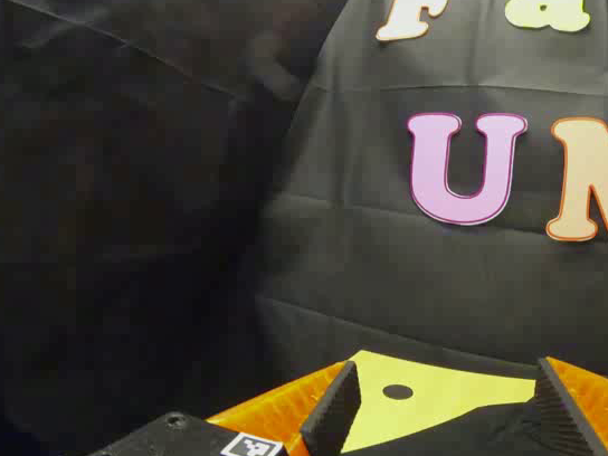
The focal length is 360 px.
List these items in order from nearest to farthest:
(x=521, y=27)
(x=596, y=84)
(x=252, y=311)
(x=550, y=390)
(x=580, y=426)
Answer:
(x=580, y=426)
(x=550, y=390)
(x=596, y=84)
(x=521, y=27)
(x=252, y=311)

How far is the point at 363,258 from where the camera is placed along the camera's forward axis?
2.934 feet

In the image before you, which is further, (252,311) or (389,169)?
(252,311)

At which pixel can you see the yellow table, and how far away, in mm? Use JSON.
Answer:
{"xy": [453, 391], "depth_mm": 516}

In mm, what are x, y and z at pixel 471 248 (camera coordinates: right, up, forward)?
(362, -57, 714)

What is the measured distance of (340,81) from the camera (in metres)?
0.978

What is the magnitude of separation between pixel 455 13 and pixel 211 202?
861 mm

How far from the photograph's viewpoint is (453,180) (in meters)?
0.757

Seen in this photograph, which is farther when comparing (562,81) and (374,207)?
(374,207)

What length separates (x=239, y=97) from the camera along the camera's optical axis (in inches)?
31.00

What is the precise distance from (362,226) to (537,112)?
535 mm

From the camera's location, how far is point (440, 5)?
789 mm

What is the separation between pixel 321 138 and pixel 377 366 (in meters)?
0.688

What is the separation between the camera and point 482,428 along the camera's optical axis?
1.239ft

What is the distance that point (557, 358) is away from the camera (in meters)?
0.573

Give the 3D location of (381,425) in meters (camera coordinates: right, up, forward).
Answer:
(0.078, -0.330, 0.443)

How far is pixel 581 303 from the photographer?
544mm

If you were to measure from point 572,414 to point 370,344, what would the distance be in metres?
0.843
